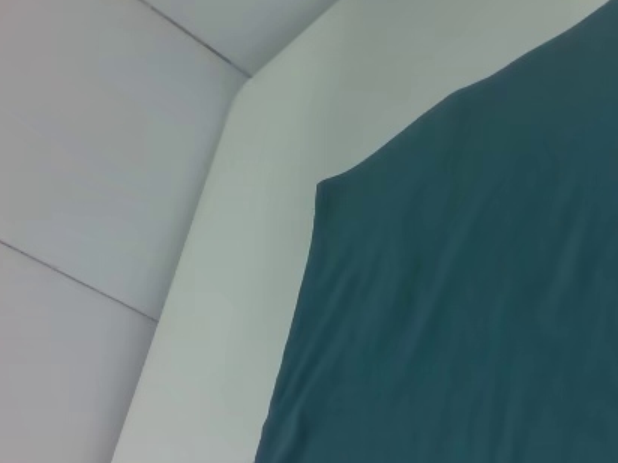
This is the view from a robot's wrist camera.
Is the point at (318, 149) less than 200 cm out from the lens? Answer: yes
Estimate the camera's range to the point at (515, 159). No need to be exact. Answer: That's 61 cm.
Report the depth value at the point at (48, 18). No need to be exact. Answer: Looks like 110 cm.
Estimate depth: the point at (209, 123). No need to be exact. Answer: 119 cm.
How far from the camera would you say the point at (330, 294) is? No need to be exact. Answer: Somewhere near 73 cm.
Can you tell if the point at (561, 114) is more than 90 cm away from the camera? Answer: no
